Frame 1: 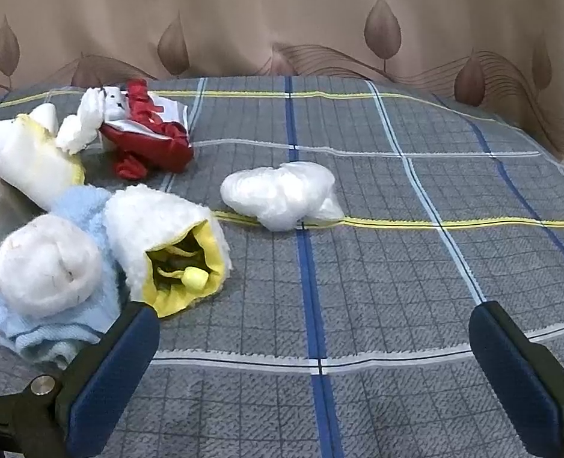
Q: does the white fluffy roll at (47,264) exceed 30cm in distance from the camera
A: no
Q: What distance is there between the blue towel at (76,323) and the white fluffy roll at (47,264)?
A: approx. 3.4cm
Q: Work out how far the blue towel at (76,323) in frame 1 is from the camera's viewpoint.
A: approx. 14.3cm
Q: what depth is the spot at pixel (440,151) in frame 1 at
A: approx. 34.0cm
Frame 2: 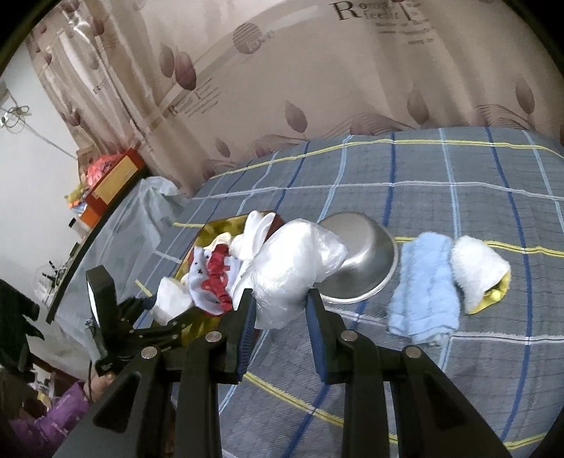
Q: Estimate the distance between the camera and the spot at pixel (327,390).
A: approx. 17.0cm
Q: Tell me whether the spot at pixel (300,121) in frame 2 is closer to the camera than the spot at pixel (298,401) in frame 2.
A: no
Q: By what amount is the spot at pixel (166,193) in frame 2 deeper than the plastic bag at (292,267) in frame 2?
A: approx. 83.4cm
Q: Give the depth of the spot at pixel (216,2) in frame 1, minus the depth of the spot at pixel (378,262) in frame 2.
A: 16.1cm
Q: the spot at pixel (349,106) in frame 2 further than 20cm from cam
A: yes
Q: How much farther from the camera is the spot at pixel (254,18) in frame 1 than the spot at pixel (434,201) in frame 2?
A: 15.5cm
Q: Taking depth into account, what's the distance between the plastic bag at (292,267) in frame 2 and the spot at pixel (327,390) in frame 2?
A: approx. 14.8cm
